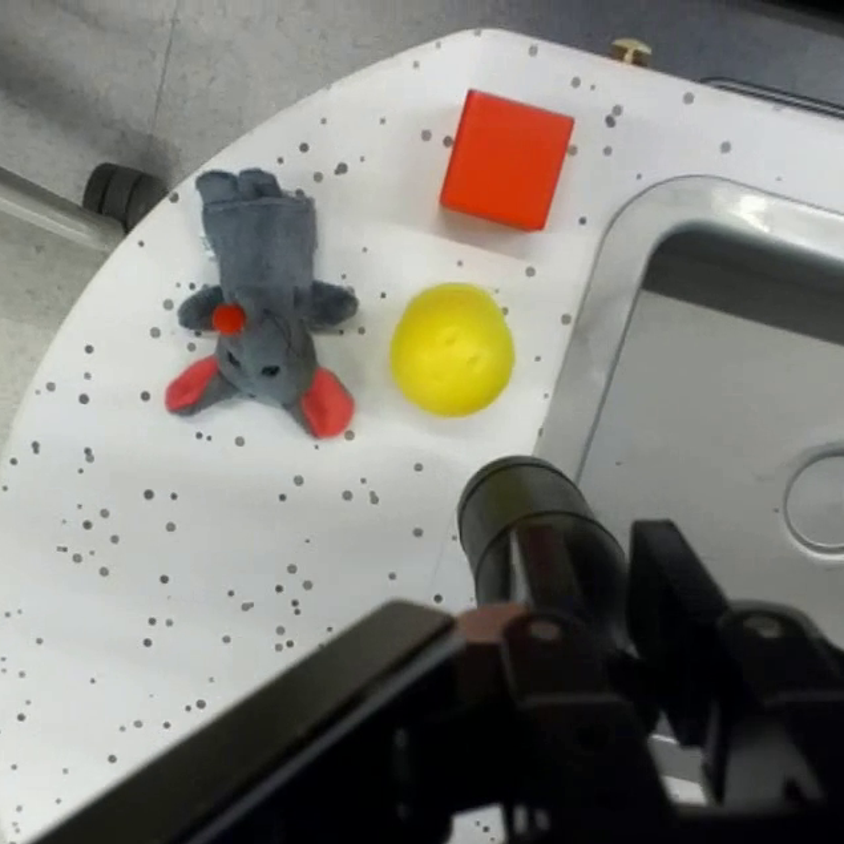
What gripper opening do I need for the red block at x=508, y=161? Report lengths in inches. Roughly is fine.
Approx. 1in.
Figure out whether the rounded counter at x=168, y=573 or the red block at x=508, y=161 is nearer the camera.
The red block.
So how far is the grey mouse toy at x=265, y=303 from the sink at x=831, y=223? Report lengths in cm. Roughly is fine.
Approx. 16cm.
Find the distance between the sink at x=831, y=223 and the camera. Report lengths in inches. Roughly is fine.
Approx. 11in.
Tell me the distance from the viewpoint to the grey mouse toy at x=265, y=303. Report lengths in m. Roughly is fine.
Approx. 0.25m.
